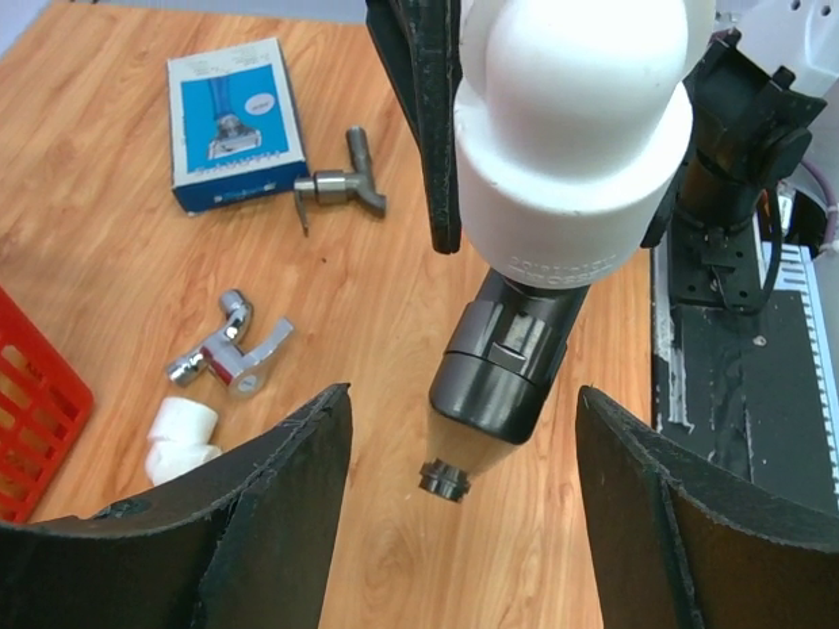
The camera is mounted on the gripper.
The chrome valve @ x=229, y=355, as compared with the dark faucet @ x=501, y=363, is found further to the left in the image.
the depth move for the chrome valve @ x=229, y=355 to reach the dark faucet @ x=501, y=363, relative to the camera, is closer
